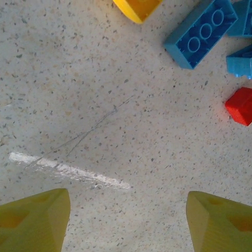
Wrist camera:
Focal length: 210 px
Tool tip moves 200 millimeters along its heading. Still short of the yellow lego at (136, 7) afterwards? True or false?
false
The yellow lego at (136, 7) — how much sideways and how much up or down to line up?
right by 6 millimeters, then up by 83 millimeters
